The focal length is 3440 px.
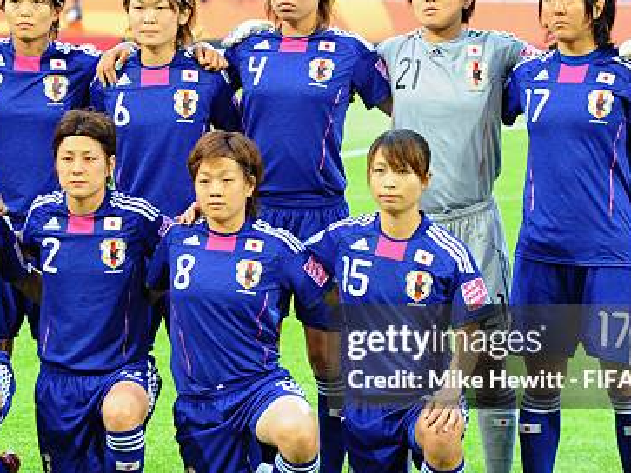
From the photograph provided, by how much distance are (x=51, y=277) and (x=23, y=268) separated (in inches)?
8.7

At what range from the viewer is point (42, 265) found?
12604 mm

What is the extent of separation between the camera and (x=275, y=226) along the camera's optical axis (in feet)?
43.0

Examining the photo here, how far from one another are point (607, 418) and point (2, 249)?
4.79 m

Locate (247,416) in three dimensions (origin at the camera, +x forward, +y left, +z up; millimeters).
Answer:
(12092, 238, -632)

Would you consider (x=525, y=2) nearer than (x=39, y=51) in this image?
No

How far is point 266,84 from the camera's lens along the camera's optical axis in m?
13.2

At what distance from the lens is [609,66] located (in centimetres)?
1224

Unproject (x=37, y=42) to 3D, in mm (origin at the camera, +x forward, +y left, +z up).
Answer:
(13445, 1089, 759)

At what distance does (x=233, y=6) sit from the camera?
5629 centimetres

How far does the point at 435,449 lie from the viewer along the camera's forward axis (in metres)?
11.4

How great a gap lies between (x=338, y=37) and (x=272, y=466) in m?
1.75

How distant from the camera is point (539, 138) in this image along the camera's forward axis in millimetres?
12359

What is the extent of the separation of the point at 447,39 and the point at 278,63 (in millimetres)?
685

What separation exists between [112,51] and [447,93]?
4.81 ft

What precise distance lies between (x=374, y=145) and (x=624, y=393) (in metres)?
1.31

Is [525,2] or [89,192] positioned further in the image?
[525,2]

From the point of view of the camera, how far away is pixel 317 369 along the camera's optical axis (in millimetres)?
13013

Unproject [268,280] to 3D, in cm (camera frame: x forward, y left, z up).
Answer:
(1220, 17, -16)

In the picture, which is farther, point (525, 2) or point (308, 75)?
point (525, 2)

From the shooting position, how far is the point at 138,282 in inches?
496
